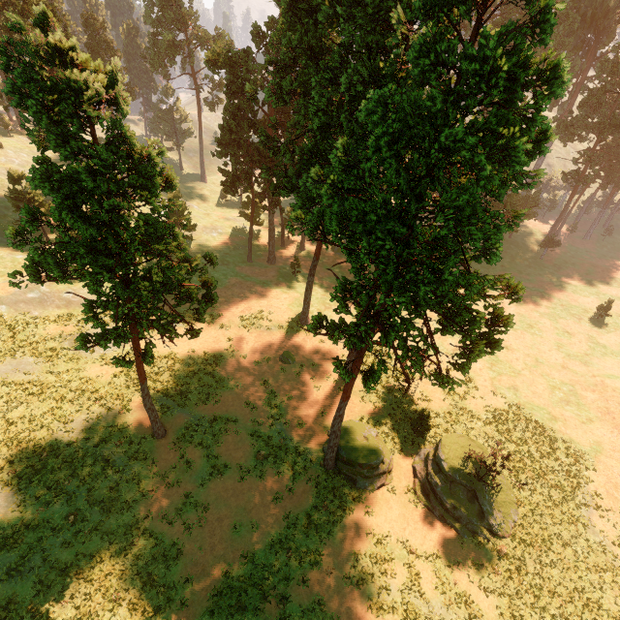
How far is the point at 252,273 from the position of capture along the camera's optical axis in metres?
46.5

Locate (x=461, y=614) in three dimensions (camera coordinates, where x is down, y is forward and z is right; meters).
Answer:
(18.40, 18.72, 9.15)

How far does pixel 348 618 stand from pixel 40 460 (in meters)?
21.8

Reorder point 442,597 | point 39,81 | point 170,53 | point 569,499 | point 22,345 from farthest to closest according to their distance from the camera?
point 170,53 → point 22,345 → point 569,499 → point 442,597 → point 39,81

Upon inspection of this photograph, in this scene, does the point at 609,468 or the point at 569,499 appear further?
the point at 609,468

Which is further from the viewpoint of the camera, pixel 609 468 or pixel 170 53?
pixel 170 53

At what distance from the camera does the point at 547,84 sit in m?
9.03

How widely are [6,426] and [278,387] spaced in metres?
20.3

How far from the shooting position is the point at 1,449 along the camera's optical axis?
20562 mm

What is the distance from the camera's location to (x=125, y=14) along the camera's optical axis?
79.3 meters

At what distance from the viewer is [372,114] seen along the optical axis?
448 inches

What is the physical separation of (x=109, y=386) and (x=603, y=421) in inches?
1848

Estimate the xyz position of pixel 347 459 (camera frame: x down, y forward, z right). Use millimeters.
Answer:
(11633, 24094, 2899)

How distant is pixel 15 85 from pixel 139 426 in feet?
74.2

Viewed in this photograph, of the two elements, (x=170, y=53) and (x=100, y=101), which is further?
(x=170, y=53)

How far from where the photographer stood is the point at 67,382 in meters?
25.8

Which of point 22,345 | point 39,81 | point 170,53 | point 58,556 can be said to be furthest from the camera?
point 170,53

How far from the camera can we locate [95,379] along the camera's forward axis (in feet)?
87.8

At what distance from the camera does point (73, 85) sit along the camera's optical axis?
33.9ft

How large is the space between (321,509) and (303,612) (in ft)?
18.9

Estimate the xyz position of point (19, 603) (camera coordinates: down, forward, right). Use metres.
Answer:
(15.07, 15.95, -14.92)

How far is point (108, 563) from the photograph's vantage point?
1812 centimetres

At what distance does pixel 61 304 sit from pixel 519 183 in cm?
3953
